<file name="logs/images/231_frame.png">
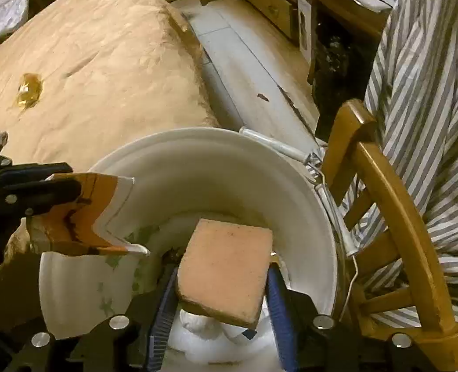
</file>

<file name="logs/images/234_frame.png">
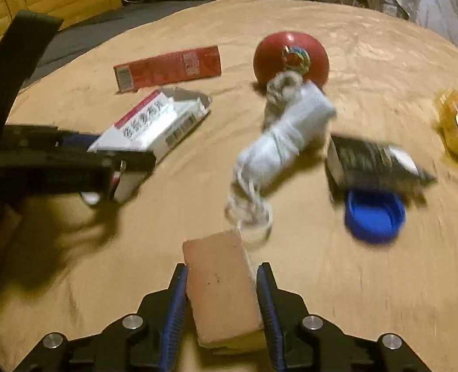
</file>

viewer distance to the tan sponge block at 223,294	4 in
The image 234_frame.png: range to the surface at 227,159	8 in
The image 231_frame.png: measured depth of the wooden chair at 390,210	9 in
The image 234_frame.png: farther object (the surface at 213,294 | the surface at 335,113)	the surface at 335,113
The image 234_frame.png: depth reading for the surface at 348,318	4 in
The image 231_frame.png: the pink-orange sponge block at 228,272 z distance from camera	5 in
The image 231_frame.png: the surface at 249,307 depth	4 in
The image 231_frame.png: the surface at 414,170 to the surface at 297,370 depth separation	16 in
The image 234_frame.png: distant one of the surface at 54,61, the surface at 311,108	the surface at 54,61
